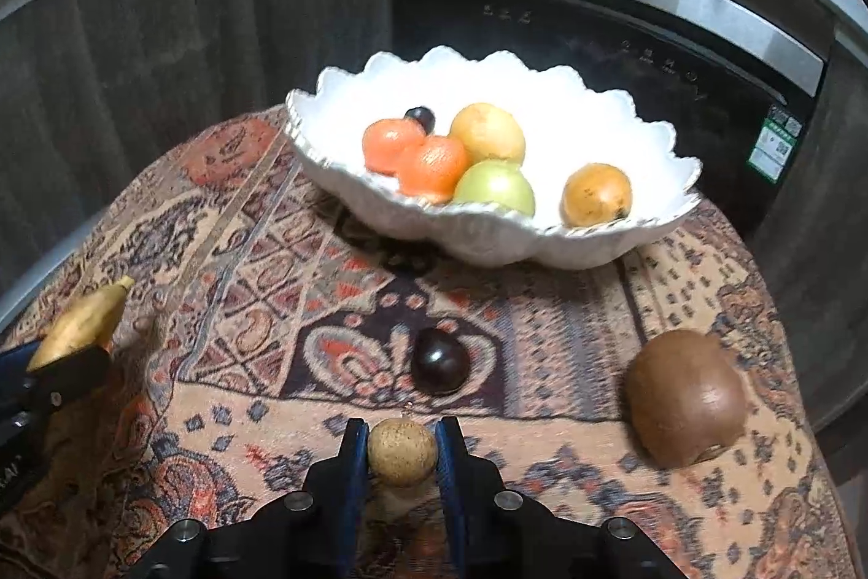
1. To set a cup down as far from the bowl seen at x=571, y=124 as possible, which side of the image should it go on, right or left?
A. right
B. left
B. left
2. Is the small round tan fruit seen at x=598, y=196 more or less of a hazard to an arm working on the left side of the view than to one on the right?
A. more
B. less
B. less
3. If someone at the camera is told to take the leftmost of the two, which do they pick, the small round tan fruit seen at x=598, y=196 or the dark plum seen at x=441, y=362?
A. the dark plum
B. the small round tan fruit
A. the dark plum
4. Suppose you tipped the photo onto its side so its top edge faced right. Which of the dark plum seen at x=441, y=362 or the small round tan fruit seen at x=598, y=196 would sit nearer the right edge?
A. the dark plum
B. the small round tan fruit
B. the small round tan fruit
